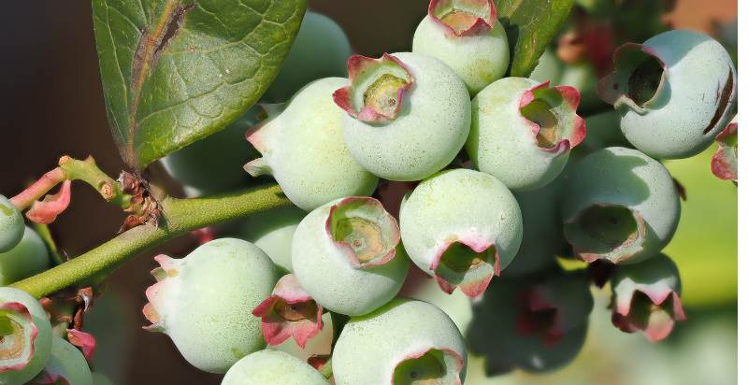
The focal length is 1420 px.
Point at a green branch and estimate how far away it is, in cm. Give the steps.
Pixel: (151, 237)
Edge pixels: (13, 286), (277, 185)
Span in the image = √((277 - 13)² + (286 - 185)²) = 283 px
Actual span ≈ 2.6 cm
Depth = focal length × actual span / span in the image = 1420 × 2.6 / 283 = 13.0 cm
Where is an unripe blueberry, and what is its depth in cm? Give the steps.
Pixel: (671, 92)
Edge pixels: (619, 111), (734, 69)
Span in the image = √((734 - 619)² + (111 - 69)²) = 122 px
Actual span ≈ 1.1 cm
Depth = focal length × actual span / span in the image = 1420 × 1.1 / 122 = 12.8 cm
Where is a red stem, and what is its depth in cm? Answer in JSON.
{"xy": [38, 189], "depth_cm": 13.2}
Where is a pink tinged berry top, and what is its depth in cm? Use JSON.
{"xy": [375, 88], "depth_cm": 12.1}
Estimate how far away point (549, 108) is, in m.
0.122
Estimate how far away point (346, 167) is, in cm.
12.4
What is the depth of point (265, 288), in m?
0.129
